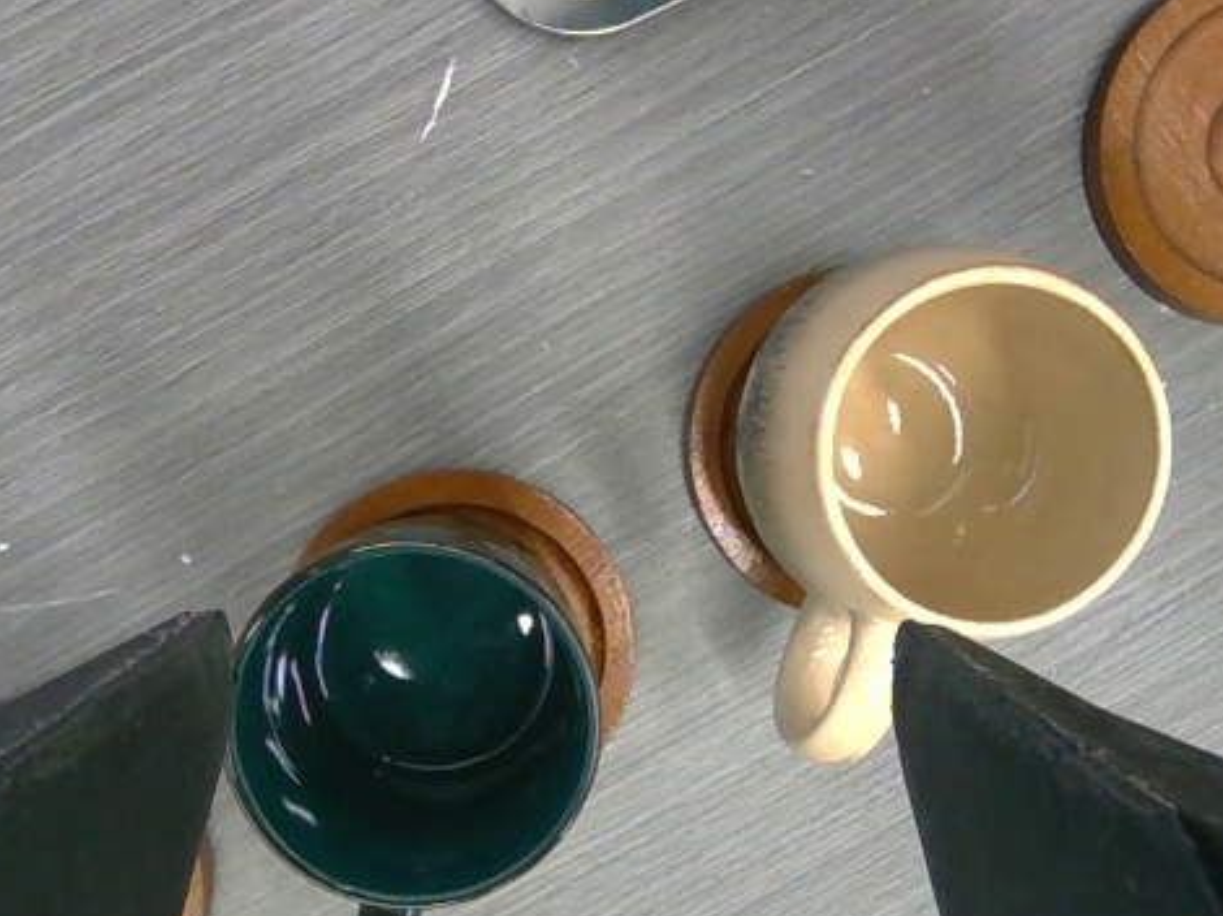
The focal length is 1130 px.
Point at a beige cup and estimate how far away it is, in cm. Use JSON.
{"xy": [956, 399], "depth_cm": 33.7}
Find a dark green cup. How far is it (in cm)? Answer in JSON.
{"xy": [420, 690], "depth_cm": 34.5}
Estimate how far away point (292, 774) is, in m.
0.283
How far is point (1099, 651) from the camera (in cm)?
36.5
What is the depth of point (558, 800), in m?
0.271
